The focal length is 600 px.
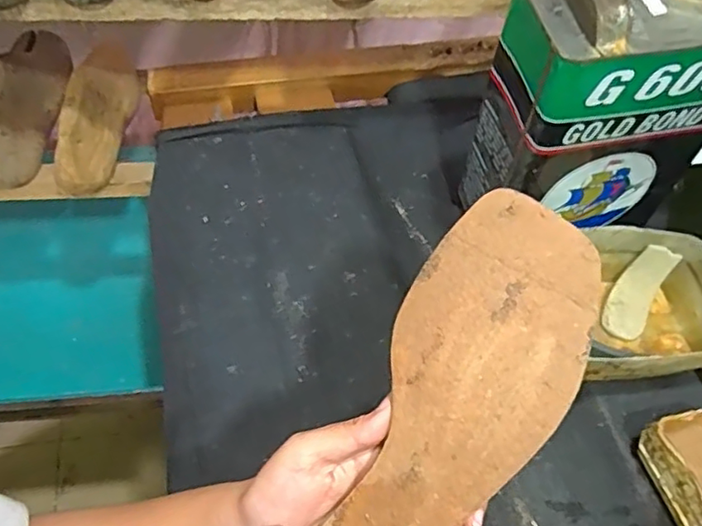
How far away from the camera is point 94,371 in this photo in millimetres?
764

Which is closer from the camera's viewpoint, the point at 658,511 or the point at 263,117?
the point at 658,511

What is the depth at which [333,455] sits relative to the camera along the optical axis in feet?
0.913

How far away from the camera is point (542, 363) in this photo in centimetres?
26.5

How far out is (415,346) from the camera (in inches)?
10.83

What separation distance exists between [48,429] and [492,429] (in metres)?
1.203

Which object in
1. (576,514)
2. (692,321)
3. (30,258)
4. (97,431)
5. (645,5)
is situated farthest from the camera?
(97,431)

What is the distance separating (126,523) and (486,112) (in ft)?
1.397

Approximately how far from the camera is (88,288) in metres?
0.848

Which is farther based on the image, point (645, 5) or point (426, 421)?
point (645, 5)

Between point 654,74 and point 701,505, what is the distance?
1.002 ft

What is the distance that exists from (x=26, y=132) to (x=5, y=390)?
0.337 metres

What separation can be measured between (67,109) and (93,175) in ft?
0.220

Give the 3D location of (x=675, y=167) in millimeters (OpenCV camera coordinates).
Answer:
(281, -81, 534)

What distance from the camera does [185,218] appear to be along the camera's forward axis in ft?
1.932

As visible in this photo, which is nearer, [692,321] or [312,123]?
[692,321]

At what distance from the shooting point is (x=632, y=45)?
41.1 cm

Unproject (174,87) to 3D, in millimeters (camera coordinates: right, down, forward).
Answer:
(-200, -196, 685)

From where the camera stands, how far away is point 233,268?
0.564m

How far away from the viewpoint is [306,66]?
0.720 meters

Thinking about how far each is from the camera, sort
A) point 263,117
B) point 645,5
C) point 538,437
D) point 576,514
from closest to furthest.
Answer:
point 538,437, point 645,5, point 576,514, point 263,117

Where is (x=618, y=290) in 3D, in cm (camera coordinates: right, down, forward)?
(24.7, 2.7, 56.0)

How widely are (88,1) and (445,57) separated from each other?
432 mm
